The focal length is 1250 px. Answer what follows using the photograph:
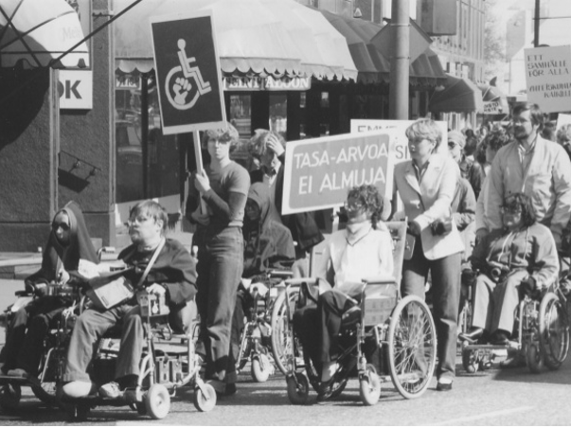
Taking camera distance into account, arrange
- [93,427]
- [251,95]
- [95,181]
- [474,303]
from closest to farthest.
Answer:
1. [93,427]
2. [474,303]
3. [95,181]
4. [251,95]

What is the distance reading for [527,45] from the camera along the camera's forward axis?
774 inches

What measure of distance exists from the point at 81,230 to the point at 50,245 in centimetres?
24

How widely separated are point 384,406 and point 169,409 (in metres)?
1.37

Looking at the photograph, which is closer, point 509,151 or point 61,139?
point 509,151

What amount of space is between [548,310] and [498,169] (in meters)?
1.23

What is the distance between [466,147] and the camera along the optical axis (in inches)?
649

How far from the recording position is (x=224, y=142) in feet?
27.8

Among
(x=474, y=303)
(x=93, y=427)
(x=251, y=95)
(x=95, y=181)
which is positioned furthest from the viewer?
(x=251, y=95)

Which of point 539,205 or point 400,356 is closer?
point 400,356

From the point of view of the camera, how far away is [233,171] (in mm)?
8452

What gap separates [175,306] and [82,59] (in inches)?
366

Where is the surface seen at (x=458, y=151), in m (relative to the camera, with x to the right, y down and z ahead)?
(1.83, -0.66, 13.18)

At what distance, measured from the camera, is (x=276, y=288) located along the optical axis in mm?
9523

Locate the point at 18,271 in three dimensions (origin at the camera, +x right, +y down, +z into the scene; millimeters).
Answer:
(-3335, 715, 15582)

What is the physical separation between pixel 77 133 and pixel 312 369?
35.8 feet

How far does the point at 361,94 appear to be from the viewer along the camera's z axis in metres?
28.5

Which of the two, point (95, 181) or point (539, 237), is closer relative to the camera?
point (539, 237)

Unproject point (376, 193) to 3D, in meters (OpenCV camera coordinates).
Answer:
(0.61, -0.14, 8.38)

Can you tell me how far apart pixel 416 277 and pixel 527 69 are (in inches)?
403

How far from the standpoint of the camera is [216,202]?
8217mm

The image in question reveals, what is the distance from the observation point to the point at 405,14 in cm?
1175

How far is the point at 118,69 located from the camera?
18663mm
